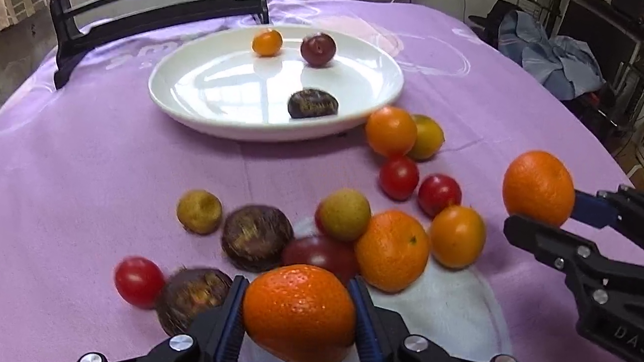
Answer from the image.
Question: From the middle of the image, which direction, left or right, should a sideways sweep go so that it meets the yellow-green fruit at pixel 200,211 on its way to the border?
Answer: left

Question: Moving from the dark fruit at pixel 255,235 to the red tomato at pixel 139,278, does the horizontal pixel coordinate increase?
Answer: no

